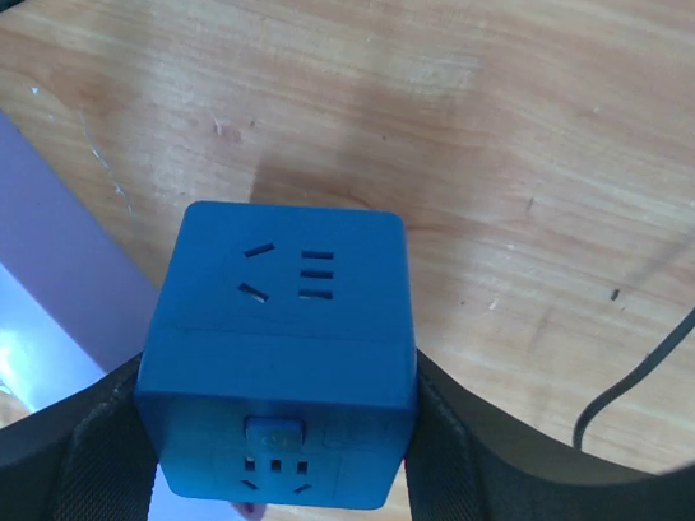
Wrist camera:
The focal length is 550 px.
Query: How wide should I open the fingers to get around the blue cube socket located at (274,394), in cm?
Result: 5.7 cm
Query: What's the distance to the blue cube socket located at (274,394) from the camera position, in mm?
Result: 109 mm
